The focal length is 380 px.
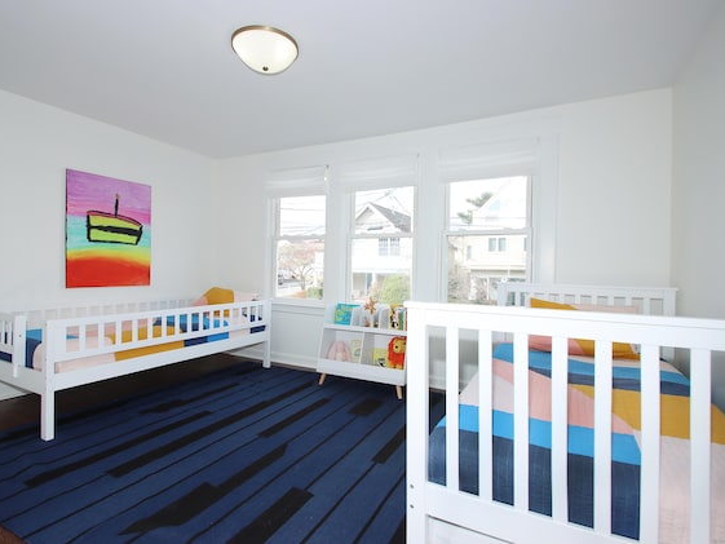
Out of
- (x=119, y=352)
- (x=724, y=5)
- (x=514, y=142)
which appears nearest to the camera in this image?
(x=724, y=5)

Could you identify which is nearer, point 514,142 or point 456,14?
point 456,14

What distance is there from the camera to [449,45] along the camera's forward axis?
6.84 feet

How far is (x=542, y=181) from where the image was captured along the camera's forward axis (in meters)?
2.91

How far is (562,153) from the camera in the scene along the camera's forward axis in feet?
9.37

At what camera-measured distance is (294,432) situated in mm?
2309

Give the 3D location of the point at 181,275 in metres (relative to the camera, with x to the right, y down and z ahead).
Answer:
(-1.93, 0.04, 3.95)

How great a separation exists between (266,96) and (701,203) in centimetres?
267

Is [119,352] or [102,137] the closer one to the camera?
[119,352]

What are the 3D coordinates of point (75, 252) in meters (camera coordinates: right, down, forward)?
(-2.36, -0.16, 3.01)

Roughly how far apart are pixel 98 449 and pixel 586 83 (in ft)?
11.9

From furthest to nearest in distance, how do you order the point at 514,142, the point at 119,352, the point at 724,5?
the point at 514,142, the point at 119,352, the point at 724,5

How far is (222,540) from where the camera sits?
138cm

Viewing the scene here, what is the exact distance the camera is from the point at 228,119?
3094 mm

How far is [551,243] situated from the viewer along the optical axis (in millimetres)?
2883

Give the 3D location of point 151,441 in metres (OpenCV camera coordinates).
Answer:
(-1.20, 0.96, 2.10)

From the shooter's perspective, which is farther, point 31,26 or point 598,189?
point 598,189

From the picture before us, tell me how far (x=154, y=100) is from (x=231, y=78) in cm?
75

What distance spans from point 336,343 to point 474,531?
2.40 metres

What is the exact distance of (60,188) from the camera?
9.62 ft

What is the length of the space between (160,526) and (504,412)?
4.47 ft

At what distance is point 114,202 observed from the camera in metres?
3.29

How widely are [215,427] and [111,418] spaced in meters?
0.71
